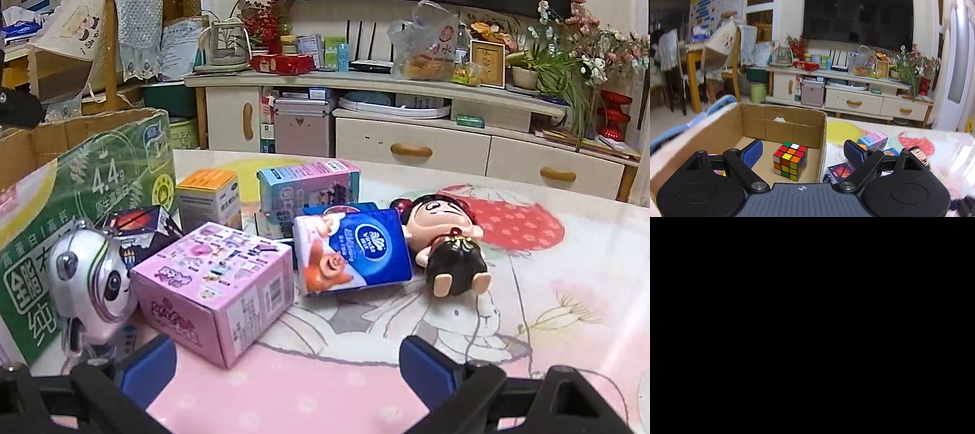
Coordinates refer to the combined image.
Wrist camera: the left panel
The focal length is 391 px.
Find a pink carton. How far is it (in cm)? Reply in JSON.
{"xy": [218, 288], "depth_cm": 18.9}
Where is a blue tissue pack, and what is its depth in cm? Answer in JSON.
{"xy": [352, 251], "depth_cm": 23.6}
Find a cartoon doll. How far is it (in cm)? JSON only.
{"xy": [446, 238], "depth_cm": 22.6}
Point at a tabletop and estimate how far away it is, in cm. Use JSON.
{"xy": [553, 353], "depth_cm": 19.0}
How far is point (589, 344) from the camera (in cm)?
19.0
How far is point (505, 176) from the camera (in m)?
1.121
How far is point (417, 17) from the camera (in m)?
1.052
